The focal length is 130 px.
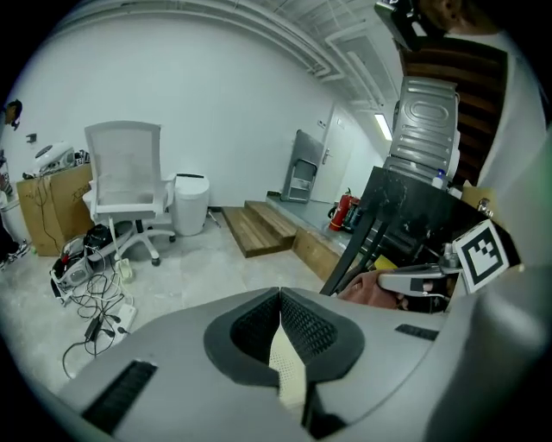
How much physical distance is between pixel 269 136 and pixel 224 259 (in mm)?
1682

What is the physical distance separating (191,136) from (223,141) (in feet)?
1.239

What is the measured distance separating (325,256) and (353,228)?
0.756 metres

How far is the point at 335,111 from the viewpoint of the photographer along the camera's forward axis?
1987mm

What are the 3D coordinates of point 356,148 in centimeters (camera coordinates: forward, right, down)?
(276.0, 196.2, -191.6)

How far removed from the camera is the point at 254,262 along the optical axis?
1.080m

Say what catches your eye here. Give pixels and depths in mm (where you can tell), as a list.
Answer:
- white bin (191,203): 941 mm
- red fire extinguisher (345,210): 1336 mm
- white office chair (130,186)

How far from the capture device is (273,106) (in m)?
1.453

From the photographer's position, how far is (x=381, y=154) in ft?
11.732

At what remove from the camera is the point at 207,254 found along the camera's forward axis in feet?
3.290

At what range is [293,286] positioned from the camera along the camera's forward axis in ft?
3.138

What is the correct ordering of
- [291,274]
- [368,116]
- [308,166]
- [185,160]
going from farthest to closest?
[368,116]
[308,166]
[185,160]
[291,274]

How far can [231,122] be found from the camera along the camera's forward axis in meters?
1.299

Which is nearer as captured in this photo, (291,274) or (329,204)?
(291,274)

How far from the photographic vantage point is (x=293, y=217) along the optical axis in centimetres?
159.9

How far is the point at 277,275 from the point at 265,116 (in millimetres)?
1932

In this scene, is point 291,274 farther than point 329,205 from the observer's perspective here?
No

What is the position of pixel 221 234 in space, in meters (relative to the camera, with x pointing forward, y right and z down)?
(1.321, -0.617, 0.117)
